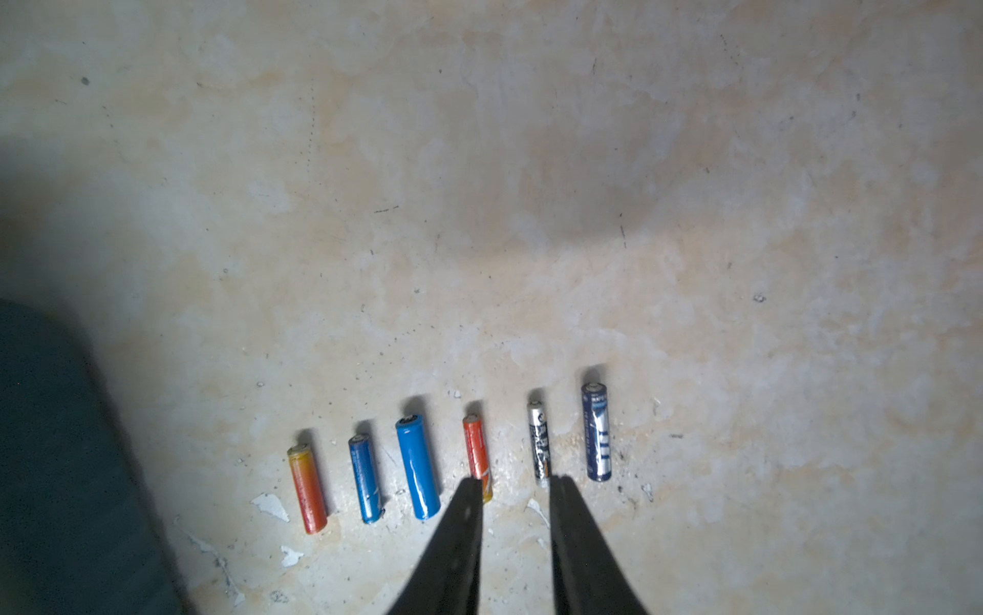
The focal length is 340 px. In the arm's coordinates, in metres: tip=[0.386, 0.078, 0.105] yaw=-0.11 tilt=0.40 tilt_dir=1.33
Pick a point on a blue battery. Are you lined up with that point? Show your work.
Blue battery: pixel (411, 434)
Where the gripper would land: (492, 389)
Gap right in the image ≈ -0.042 m
Gap up in the image ≈ -0.018 m
Image right, in the arm's axes = (cos(yaw), sin(yaw)) = (cos(-0.11), sin(-0.11)) = (0.994, -0.110)
Image up, in the arm's axes = (-sin(yaw), cos(yaw)) = (0.110, 0.994)
Move = gap right × image right + gap up × image up = -0.042 × (0.994, -0.110) + (-0.018) × (0.110, 0.994) = (-0.044, -0.013) m
Goal = tip + move = (0.386, 0.078) + (-0.044, -0.013) = (0.342, 0.065) m
Distance to move = √((-0.044)² + (-0.013)²) = 0.046 m
Lined up (within 0.02 m)? 0.046 ≥ 0.02, so no
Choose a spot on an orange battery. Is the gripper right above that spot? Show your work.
Orange battery: pixel (302, 455)
Where the gripper would land: (492, 389)
Gap right in the image ≈ -0.097 m
Gap up in the image ≈ -0.029 m
Image right, in the arm's axes = (cos(yaw), sin(yaw)) = (cos(-0.11), sin(-0.11)) = (0.994, -0.110)
Image up, in the arm's axes = (-sin(yaw), cos(yaw)) = (0.110, 0.994)
Move = gap right × image right + gap up × image up = -0.097 × (0.994, -0.110) + (-0.029) × (0.110, 0.994) = (-0.100, -0.018) m
Goal = tip + move = (0.386, 0.078) + (-0.100, -0.018) = (0.286, 0.060) m
Distance to move = √((-0.100)² + (-0.018)²) = 0.102 m
Lined up (within 0.02 m)? 0.102 ≥ 0.02, so no
